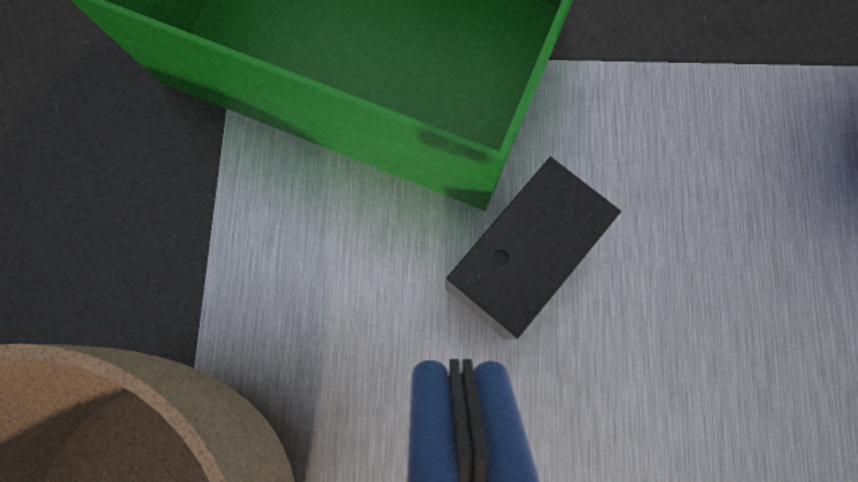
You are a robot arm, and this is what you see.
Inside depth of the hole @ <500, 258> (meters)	0.004 metres
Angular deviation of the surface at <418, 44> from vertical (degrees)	90 degrees
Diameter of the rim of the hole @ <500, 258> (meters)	0.006 metres
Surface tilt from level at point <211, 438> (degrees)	90 degrees
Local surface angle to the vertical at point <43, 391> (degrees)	12 degrees
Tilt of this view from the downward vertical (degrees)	11 degrees
